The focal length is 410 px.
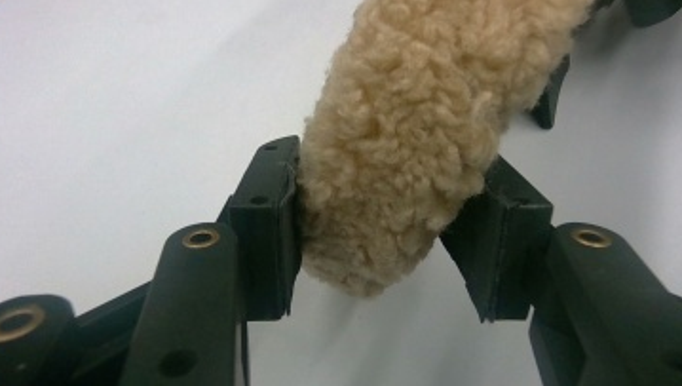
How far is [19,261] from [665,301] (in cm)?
20.8

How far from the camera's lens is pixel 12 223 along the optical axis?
179 millimetres

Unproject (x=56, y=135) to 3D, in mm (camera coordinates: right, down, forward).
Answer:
(-147, -29, 211)

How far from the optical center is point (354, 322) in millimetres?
142

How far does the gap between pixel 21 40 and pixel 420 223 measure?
0.311 metres

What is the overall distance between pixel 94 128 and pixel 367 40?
18.7cm

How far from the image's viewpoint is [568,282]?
0.070 metres

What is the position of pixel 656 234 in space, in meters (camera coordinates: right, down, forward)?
(0.119, 0.016, 0.152)

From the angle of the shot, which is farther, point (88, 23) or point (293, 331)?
point (88, 23)

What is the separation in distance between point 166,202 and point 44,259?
5.1 cm

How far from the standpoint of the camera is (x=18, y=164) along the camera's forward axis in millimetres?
200

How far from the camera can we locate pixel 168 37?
0.857 ft

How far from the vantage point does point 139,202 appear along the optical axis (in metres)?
0.180

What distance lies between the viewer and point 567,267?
71 mm

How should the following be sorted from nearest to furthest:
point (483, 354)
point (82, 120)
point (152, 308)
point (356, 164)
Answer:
point (152, 308) < point (356, 164) < point (483, 354) < point (82, 120)

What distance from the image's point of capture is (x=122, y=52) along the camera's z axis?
0.255 meters

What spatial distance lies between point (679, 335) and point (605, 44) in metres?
0.220

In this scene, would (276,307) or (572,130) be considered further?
(572,130)

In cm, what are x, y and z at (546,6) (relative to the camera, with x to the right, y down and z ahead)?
(3.7, -3.4, 7.4)

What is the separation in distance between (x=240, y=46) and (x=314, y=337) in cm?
18.3

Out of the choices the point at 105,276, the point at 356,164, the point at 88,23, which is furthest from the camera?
the point at 88,23

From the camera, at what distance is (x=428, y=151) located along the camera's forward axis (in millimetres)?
82

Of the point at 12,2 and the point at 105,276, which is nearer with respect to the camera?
the point at 105,276
